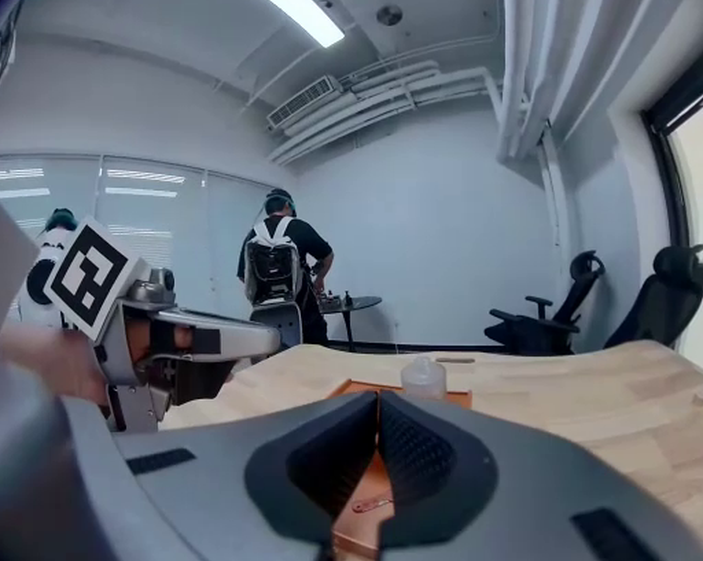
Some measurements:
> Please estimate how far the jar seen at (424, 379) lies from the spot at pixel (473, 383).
Approximately 0.27 metres
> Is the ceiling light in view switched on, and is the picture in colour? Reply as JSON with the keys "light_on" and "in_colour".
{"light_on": true, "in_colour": true}
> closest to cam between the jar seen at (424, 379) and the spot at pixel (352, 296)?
The jar seen at (424, 379)
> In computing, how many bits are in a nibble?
Four bits
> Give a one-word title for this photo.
Workspace
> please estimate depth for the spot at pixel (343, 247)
Approximately 2.55 metres
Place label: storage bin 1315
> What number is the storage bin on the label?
Bin 1315
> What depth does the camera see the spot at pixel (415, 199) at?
Approximately 2.06 metres
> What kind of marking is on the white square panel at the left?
It has a black and white square marker pattern, like a simple QR code.
